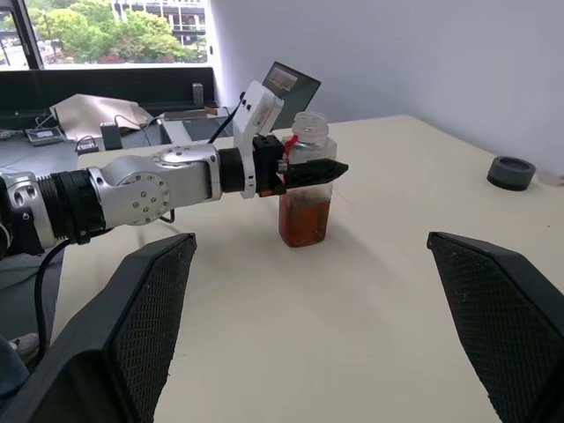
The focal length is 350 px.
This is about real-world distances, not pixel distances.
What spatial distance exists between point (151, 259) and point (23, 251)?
275 mm

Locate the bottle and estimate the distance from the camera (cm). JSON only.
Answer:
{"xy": [306, 189], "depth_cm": 39.0}

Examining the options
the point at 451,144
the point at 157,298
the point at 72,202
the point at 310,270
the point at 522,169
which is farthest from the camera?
the point at 451,144

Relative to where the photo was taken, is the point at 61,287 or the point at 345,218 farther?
the point at 345,218

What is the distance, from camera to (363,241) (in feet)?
1.428

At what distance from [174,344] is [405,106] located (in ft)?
2.851

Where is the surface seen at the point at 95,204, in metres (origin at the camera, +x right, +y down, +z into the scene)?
(-0.159, -0.009, 0.302)

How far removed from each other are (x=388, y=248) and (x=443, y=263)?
0.343 m

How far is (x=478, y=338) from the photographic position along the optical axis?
0.079 meters

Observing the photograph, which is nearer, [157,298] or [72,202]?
[157,298]

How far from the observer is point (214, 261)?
39.6cm

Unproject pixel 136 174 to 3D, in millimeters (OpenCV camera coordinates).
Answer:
(-126, -35, 307)

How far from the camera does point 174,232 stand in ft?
1.418

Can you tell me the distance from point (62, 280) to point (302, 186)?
271 mm

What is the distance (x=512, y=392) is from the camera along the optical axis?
0.222 ft

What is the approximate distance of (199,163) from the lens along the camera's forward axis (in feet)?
1.100

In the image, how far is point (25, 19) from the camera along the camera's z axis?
150.0 centimetres

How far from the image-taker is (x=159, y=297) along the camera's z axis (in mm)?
74
